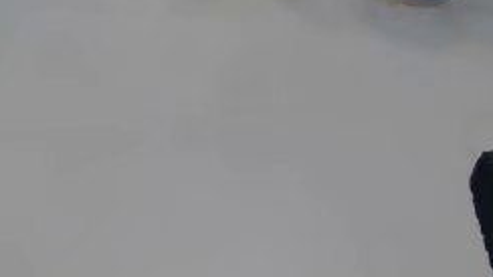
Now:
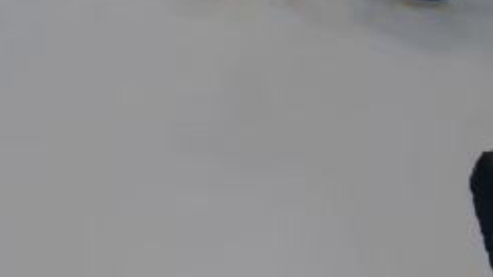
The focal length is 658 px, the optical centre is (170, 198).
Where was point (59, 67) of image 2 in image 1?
[59, 66]
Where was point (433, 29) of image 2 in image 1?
[433, 28]
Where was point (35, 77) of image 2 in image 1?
[34, 77]
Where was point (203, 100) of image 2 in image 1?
[202, 99]
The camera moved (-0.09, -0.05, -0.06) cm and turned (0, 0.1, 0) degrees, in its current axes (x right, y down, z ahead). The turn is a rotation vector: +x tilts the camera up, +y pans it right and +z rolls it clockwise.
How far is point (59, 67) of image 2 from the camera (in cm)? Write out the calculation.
In image 1: (59, 66)
Lens distortion: small
Corrected for the turn = (59, 66) rotated by (0, -0.1, 0) degrees = (58, 66)
Parallax in x = 58 - 59 = -1 px, too small to triangulate
Estimated depth ≈ 39.9 cm
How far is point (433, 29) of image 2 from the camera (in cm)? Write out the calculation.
In image 1: (433, 28)
Lens distortion: small
Corrected for the turn = (433, 28) rotated by (0, -0.1, 0) degrees = (432, 28)
Parallax in x = 432 - 433 = -1 px, too small to triangulate
Estimated depth ≈ 47.9 cm
